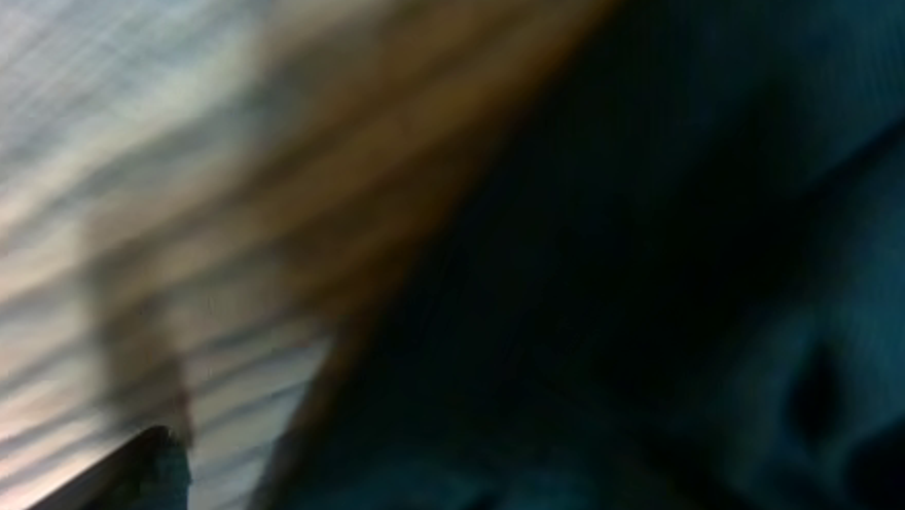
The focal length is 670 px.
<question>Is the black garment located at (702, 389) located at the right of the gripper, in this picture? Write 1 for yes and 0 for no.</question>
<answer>1</answer>
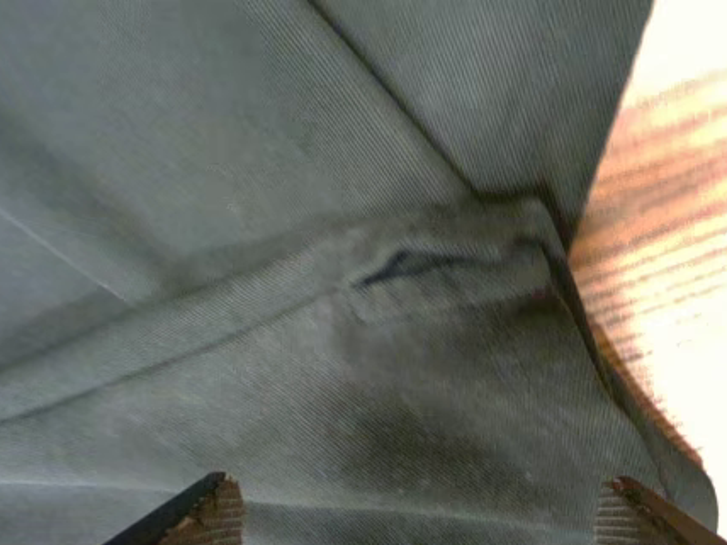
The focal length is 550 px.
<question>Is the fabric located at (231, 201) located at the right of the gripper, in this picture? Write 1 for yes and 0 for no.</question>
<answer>0</answer>
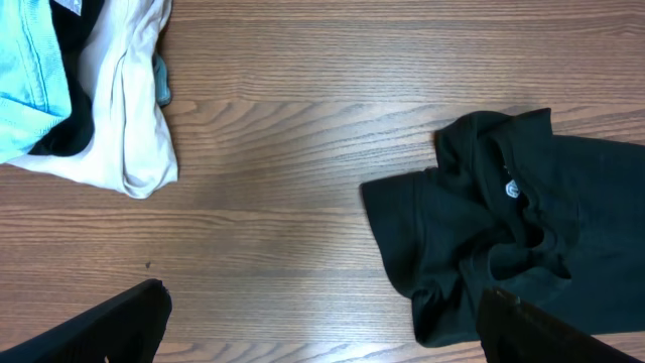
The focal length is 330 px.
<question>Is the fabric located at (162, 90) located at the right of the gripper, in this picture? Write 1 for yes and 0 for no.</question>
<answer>0</answer>
